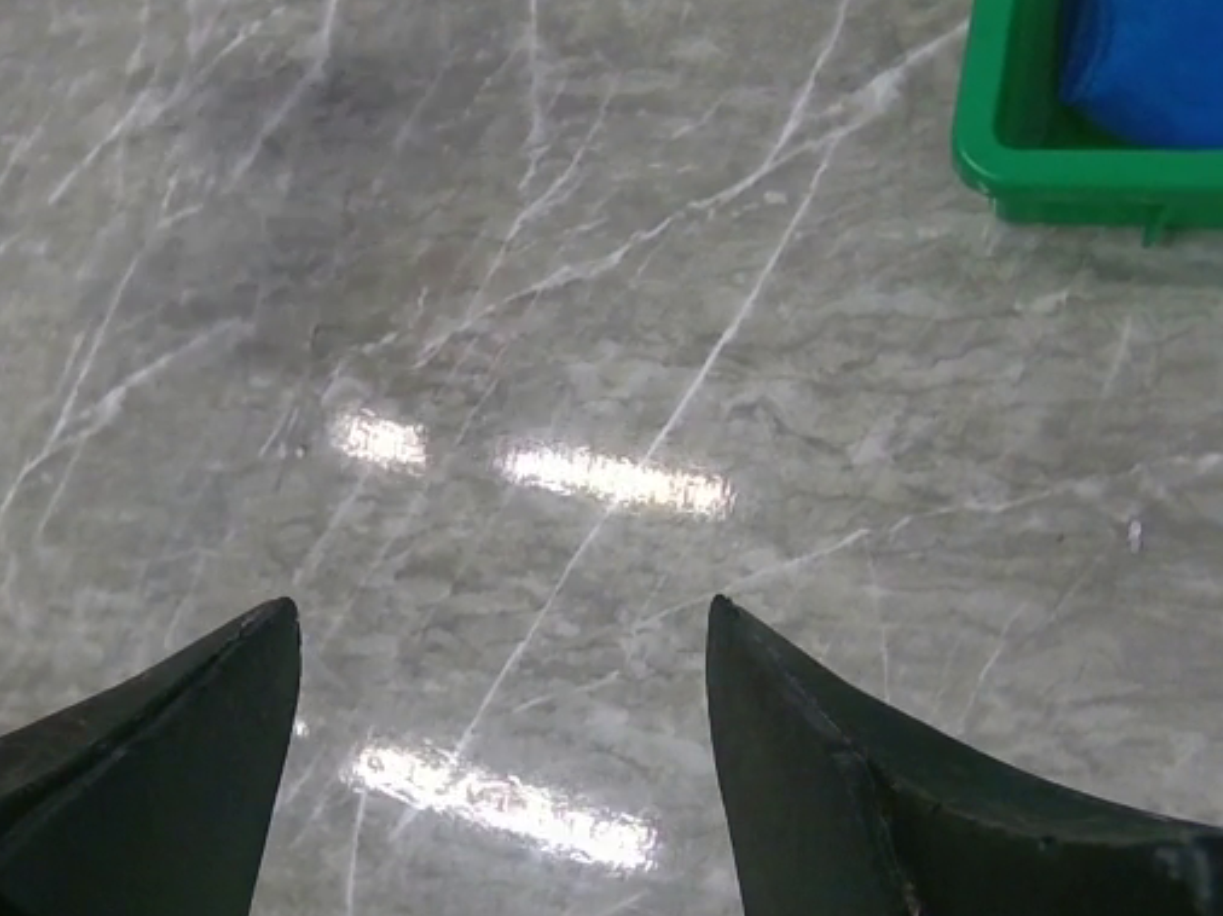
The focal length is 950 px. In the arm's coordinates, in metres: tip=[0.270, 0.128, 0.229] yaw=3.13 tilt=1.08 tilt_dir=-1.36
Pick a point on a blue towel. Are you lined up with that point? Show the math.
Blue towel: at (1175, 15)
Going straight down, the gripper lands at: (752, 649)
Error right in the image ≈ 0.148 m
Error up in the image ≈ 0.203 m
Image right, in the arm's axes = (cos(yaw), sin(yaw)) = (cos(3.13), sin(3.13)) = (-1.000, 0.012)
Image up, in the arm's axes = (-sin(yaw), cos(yaw)) = (-0.012, -1.000)
Move = error right * image right + error up * image up = 0.148 * (-1.000, 0.012) + 0.203 * (-0.012, -1.000) = (-0.150, -0.201) m
Goal = tip + move = (0.270, 0.128) + (-0.150, -0.201) = (0.120, -0.073) m
Distance to move = sqrt((-0.150)^2 + (-0.201)^2) = 0.251 m
Lined up (within 0.02 m)? 0.251 >= 0.02, so no
